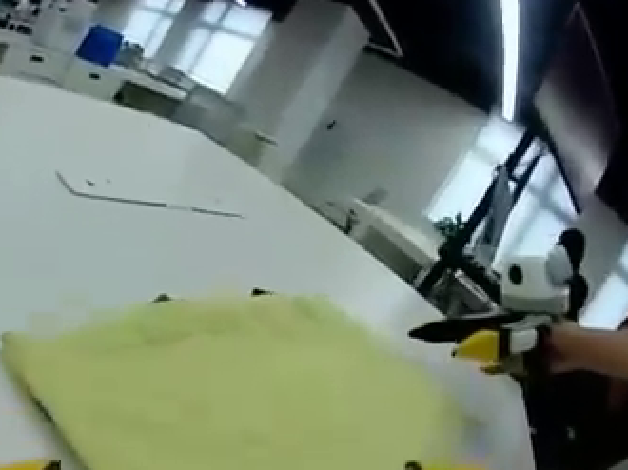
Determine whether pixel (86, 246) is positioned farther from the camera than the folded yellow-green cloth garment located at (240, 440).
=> Yes.
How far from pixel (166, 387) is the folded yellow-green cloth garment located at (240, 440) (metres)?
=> Approx. 0.050 metres.
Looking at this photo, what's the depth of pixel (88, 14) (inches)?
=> Approx. 75.5 inches.
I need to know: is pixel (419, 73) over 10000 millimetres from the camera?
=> No.
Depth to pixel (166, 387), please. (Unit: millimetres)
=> Approx. 193 millimetres.
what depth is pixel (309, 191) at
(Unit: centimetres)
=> Approx. 562.8 centimetres.
